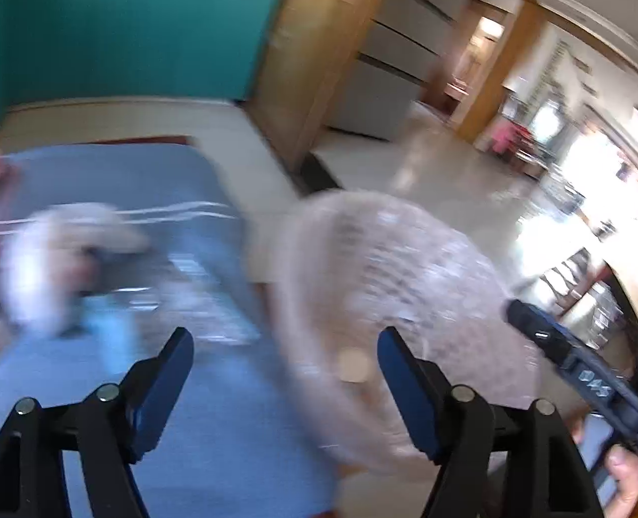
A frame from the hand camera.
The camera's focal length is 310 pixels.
Question: Compare the depth of the spot at x=234, y=84 and the spot at x=318, y=508. Which is farther?
Answer: The spot at x=234, y=84.

Question: Work out which of the table located at x=196, y=412 and the spot at x=507, y=116 is closer to the camera.
Answer: The table located at x=196, y=412.

Question: Which sits in front relative to the camera, the spot at x=206, y=30 or the spot at x=164, y=474?
Answer: The spot at x=164, y=474.

Question: What's the camera depth reading for the spot at x=444, y=101?
Answer: 4175 mm.

